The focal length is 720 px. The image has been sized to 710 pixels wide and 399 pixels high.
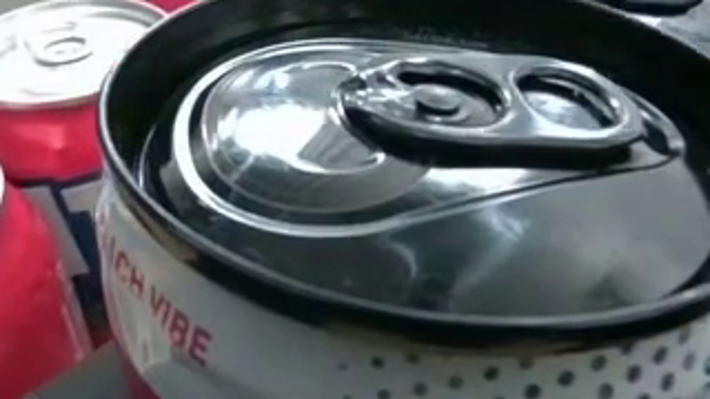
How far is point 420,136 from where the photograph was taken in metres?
0.07

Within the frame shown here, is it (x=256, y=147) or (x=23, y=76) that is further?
(x=23, y=76)

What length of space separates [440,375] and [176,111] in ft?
0.14

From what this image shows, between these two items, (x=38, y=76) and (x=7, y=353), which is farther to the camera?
(x=38, y=76)

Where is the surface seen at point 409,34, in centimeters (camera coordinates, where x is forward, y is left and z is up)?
(9.2, -0.7, 2.1)

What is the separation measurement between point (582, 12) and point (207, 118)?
4.7cm

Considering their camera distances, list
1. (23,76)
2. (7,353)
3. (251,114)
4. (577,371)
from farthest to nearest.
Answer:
(23,76) > (7,353) > (251,114) > (577,371)

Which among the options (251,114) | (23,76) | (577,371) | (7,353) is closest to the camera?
(577,371)

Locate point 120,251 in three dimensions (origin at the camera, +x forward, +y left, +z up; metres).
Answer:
(0.062, 0.021, -0.005)

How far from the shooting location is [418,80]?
0.08 meters

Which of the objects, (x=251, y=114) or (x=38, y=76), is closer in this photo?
(x=251, y=114)

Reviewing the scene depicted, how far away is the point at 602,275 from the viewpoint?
65 mm

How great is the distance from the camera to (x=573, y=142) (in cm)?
7.5

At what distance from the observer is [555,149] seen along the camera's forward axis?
2.93 inches

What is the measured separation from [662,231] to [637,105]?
0.062 feet

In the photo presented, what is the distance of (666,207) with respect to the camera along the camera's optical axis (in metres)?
0.07

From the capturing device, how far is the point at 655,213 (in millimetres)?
72

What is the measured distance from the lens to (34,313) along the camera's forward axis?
128mm

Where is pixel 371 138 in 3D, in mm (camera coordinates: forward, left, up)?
(74, -2, 6)

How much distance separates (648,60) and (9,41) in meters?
0.15

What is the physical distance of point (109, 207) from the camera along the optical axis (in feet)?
0.21

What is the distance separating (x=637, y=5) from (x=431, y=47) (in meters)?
0.04
